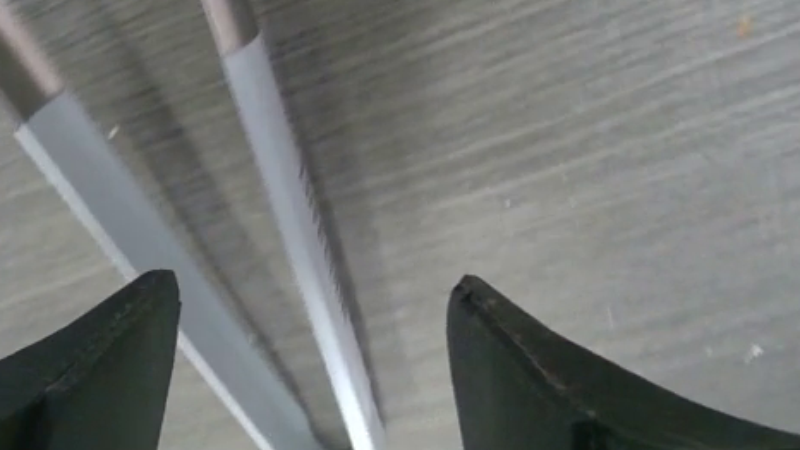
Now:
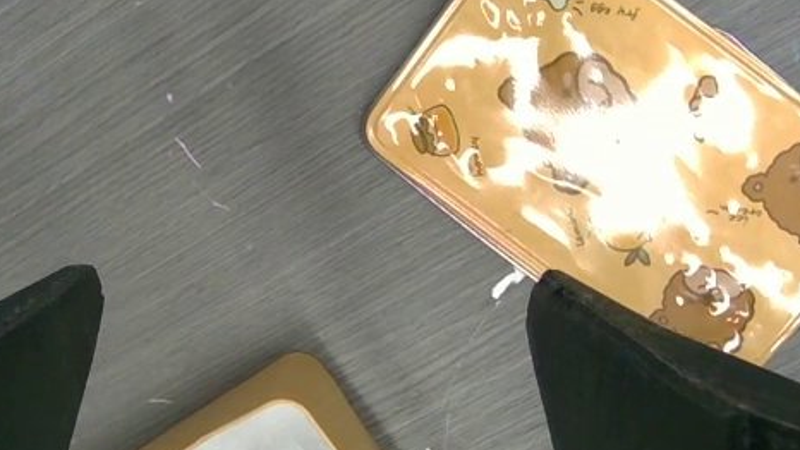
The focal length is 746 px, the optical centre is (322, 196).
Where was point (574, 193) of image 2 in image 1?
out of view
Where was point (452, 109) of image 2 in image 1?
out of view
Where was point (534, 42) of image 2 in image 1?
out of view
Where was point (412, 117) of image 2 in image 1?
out of view
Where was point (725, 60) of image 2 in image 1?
out of view
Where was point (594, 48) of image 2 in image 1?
out of view
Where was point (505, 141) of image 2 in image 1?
out of view
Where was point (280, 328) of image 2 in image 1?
out of view
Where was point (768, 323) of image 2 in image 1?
out of view
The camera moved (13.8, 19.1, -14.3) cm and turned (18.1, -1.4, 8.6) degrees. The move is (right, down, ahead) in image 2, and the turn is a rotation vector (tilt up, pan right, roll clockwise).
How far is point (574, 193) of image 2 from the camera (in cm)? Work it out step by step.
In image 1: out of view, so can't triangulate
Depth by eye ≈ 29.7 cm
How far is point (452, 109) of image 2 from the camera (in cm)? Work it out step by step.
In image 1: out of view, so can't triangulate
Depth by eye ≈ 29.7 cm
